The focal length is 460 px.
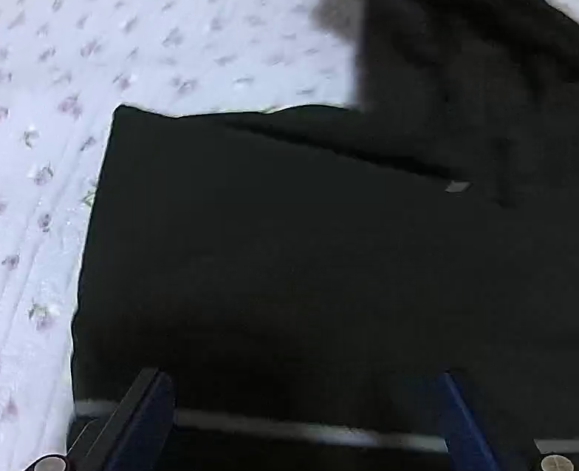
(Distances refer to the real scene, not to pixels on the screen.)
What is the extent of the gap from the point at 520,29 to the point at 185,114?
0.916 feet

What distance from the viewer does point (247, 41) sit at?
1.117ft

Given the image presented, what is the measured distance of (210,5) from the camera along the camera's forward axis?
356 millimetres

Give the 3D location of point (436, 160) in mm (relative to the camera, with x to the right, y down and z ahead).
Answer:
(91, -47, 274)

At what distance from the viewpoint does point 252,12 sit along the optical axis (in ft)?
1.179

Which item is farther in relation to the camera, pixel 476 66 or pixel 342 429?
pixel 476 66

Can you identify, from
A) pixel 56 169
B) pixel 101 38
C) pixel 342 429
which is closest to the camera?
pixel 342 429

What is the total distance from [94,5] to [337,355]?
349mm

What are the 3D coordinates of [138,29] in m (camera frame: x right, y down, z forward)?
(-0.123, -0.166, 0.328)

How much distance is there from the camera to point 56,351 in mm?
192

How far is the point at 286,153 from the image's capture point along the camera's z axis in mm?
260

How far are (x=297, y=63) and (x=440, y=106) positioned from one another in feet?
0.371

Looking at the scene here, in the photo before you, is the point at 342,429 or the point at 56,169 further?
the point at 56,169

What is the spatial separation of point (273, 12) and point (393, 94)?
0.149m

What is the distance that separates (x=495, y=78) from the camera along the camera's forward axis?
0.332 metres

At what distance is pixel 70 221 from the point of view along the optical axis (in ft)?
0.757

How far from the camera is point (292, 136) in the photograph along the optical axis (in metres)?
0.265
